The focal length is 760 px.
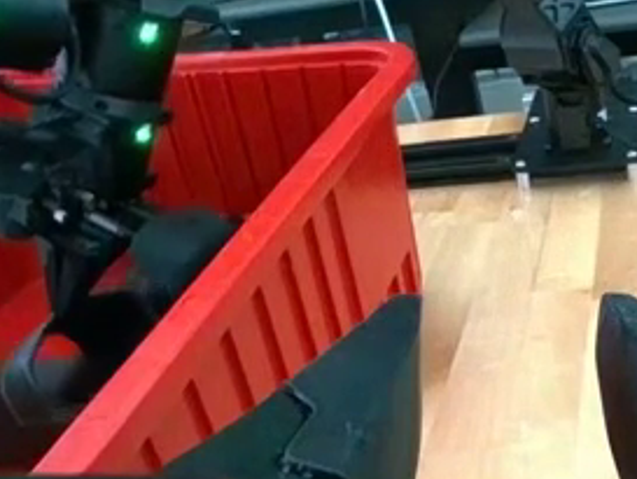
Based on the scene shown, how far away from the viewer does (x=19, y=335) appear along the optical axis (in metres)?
0.713

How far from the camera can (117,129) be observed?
0.428 m

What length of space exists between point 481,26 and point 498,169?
0.412 meters

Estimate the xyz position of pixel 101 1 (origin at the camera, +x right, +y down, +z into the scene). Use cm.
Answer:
(-11.1, -12.4, 40.7)

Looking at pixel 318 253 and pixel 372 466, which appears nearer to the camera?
pixel 372 466

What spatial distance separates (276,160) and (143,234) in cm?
23.6

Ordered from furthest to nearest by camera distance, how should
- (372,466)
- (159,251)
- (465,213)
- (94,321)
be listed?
(465,213) → (94,321) → (159,251) → (372,466)

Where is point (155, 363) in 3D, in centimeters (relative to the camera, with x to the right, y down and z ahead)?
(-5.7, 4.4, 28.2)

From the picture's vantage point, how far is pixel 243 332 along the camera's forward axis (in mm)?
350

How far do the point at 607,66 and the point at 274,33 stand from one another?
676 mm

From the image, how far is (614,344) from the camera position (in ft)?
0.305

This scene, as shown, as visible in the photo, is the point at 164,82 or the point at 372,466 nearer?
the point at 372,466

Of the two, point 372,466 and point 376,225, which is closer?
point 372,466

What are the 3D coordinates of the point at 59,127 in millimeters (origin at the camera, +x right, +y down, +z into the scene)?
(-136, -60, 424)

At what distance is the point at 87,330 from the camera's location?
488mm

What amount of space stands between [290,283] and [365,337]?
30.8 cm

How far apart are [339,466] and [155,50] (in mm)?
384

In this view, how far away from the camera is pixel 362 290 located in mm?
504

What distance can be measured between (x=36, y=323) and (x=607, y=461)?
51.2 cm

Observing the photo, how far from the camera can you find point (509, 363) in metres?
0.543

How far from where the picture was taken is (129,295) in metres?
0.478

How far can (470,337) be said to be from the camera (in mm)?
581

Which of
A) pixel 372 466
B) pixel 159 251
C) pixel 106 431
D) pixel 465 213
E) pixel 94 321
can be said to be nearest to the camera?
pixel 372 466
